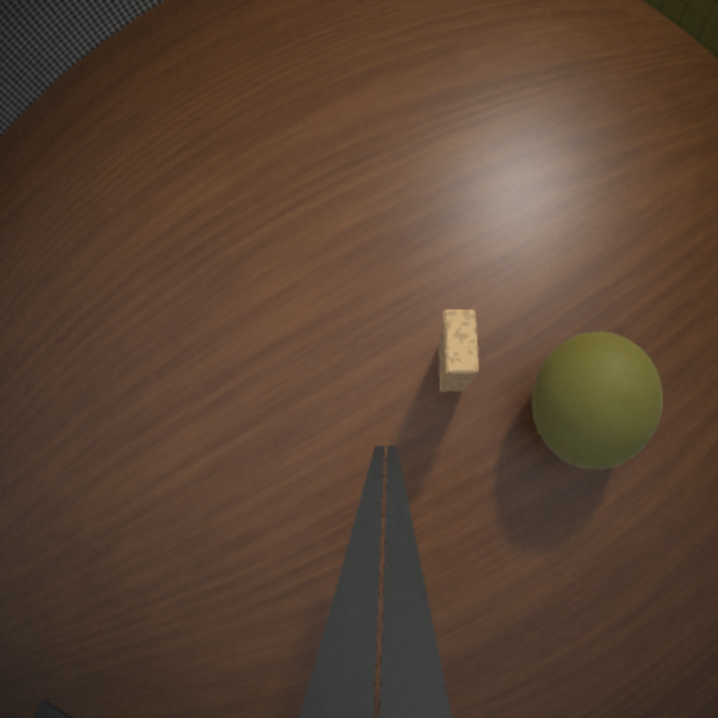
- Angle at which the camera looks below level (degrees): 75
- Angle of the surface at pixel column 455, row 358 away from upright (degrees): 88
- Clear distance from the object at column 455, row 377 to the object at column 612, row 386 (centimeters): 2.7
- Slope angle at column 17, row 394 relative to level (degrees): 0
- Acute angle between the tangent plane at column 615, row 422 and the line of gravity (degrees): 66
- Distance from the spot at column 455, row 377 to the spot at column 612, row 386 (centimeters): 5.7
